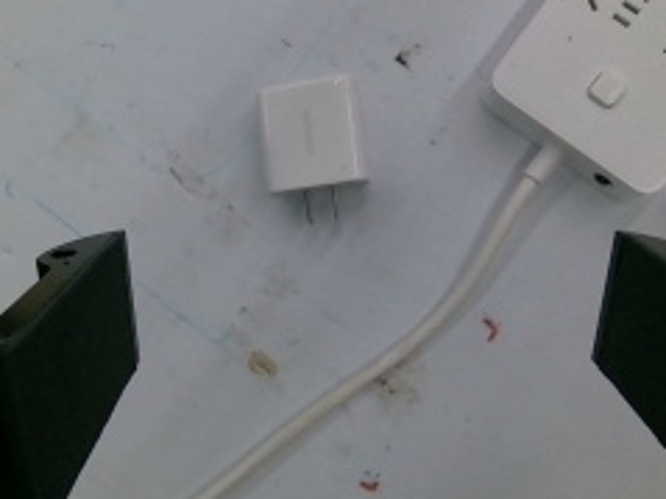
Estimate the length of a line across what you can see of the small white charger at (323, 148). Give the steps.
Physical size ~ 4.2 cm
Endpoints: (267, 157), (358, 144)
Size in pixels = sqrt((358 - 267)**2 + (157 - 144)**2) = 92 px
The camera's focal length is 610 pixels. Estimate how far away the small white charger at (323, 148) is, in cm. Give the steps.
Distance = focal length * physical size / size in pixels = 610 * 4.2 / 92 = 27.8 cm
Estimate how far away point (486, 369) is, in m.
0.29
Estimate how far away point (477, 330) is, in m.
0.29
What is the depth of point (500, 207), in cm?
28.8
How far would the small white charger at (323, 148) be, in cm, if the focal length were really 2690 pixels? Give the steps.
Distance = focal length * physical size / size in pixels = 2690 * 4.2 / 92 = 122.8 cm
